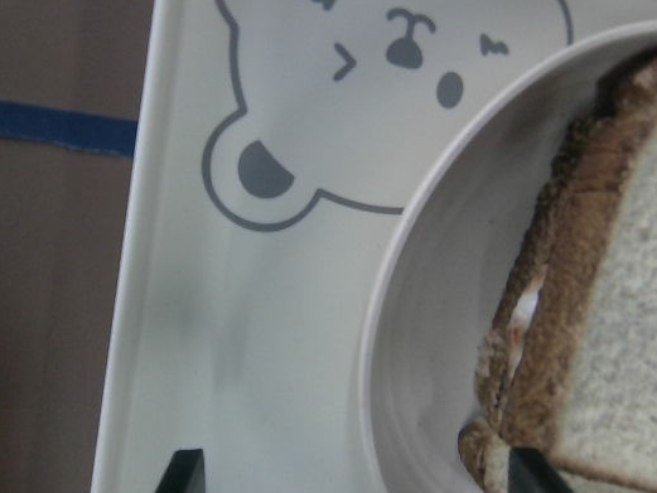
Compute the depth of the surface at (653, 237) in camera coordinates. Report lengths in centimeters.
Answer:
16.4 cm
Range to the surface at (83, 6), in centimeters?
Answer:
14.6 cm
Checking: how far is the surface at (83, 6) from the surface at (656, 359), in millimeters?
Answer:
180 mm
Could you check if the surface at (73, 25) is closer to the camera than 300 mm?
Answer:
Yes
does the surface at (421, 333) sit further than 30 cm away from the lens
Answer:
No
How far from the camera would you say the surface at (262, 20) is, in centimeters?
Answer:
15.9 cm
